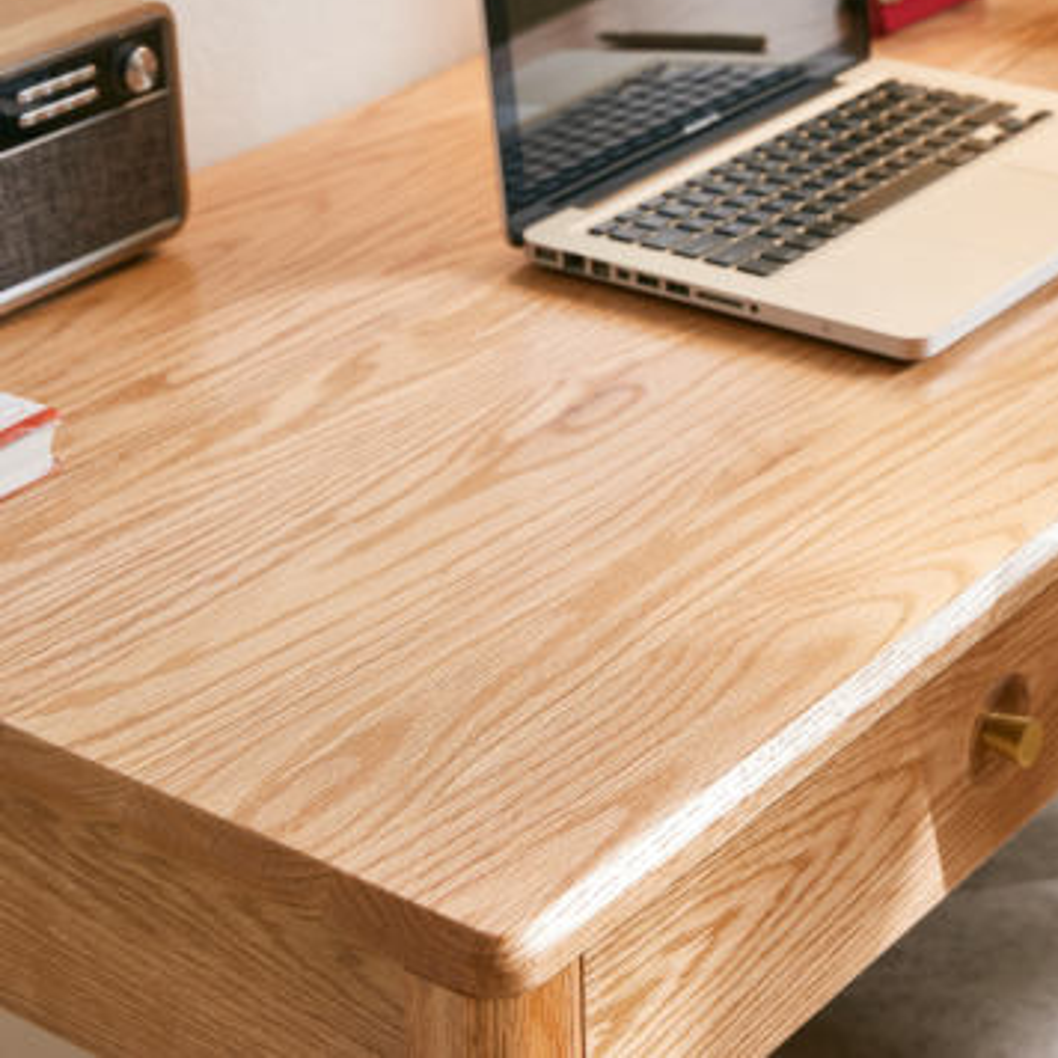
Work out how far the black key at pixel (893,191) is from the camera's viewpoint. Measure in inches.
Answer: about 52.8 inches
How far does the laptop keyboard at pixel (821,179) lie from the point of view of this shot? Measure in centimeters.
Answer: about 135.7 centimeters
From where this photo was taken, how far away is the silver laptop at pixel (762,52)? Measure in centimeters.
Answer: about 144.2 centimeters
